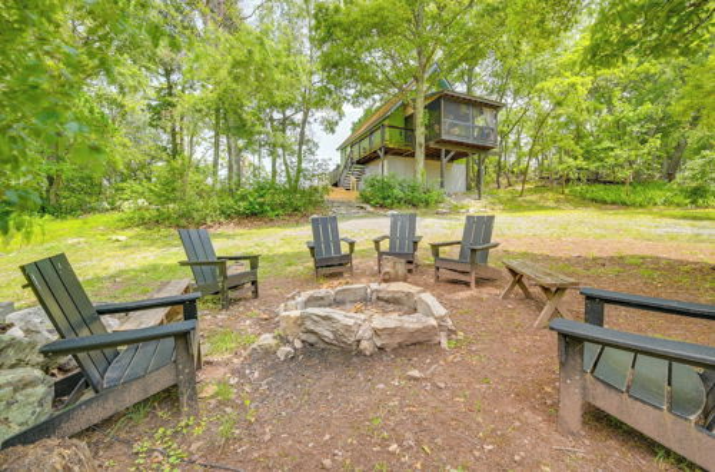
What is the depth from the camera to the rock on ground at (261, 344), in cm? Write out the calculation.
Opposite edges: (250, 345), (279, 345)
Actual span across the line of sight: about 26.2 cm
Span in pixels = 279 - 250 = 29 px
Focal length: about 290 px
Distance = focal length * actual span / span in pixels = 290 * 26.2 / 29 = 262.0 cm
